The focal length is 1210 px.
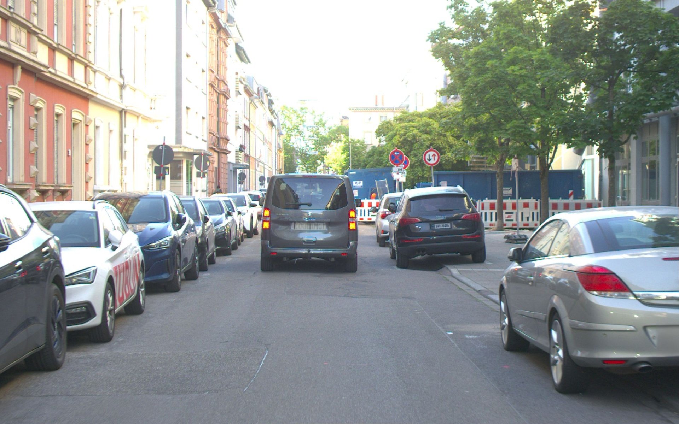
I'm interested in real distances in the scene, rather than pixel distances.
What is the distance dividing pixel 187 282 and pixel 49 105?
11976mm

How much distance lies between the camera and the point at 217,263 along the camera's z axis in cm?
2392

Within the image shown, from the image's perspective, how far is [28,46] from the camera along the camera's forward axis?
25775mm

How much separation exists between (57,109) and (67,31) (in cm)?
290

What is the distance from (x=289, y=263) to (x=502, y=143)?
13474mm

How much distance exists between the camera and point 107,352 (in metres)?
11.9

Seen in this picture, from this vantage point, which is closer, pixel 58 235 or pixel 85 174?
pixel 58 235

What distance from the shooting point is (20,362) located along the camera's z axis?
28.5 feet

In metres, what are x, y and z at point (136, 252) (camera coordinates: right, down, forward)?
(-2.33, 0.52, 14.03)

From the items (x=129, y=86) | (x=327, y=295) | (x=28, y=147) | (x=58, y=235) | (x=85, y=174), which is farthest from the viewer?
(x=129, y=86)

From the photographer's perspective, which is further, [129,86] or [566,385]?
[129,86]

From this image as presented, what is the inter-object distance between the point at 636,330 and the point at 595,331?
30 centimetres

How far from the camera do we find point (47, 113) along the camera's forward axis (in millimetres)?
29204

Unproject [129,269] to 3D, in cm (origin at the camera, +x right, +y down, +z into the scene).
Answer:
(-228, 68, 1329)

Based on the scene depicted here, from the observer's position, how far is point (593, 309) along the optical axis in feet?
28.4

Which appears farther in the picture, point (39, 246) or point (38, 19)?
point (38, 19)

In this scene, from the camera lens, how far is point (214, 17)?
69699 millimetres

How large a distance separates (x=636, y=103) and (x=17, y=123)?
1266 cm

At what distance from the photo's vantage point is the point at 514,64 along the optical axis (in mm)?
32024

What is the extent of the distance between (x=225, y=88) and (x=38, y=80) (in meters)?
49.5

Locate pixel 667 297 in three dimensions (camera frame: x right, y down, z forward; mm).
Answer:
(2312, 627, 8482)

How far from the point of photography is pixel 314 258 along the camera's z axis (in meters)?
22.2

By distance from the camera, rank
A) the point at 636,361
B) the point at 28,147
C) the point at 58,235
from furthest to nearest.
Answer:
the point at 28,147
the point at 58,235
the point at 636,361
